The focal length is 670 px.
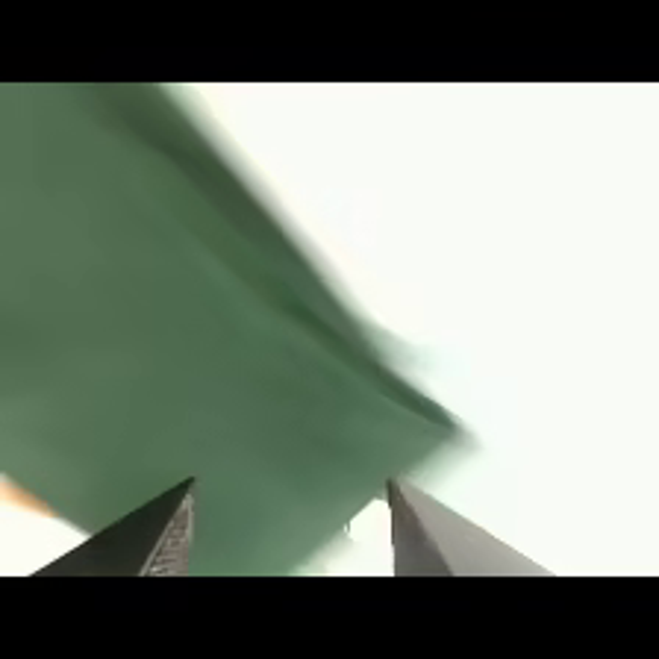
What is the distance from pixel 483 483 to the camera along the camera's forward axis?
13.02 inches

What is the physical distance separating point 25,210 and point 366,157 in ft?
0.464

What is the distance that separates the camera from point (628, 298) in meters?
0.282

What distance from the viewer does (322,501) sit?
13.35 inches

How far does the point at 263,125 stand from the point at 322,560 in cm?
22.1

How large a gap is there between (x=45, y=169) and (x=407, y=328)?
0.164 metres

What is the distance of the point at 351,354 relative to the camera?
0.303m

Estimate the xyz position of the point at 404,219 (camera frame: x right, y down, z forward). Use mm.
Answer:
(48, -60, 274)

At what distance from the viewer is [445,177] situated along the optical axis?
0.266 meters

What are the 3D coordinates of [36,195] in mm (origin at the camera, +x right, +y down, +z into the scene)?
(-103, -70, 277)

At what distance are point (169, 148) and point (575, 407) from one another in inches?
8.29

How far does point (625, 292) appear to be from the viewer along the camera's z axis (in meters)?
0.281

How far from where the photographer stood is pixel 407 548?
0.175 meters

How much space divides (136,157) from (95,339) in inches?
3.31

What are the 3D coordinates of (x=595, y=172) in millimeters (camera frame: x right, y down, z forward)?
(119, -75, 261)

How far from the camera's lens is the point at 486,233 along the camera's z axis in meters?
0.274

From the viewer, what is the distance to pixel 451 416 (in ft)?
1.032

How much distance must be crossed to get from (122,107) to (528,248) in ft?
0.562
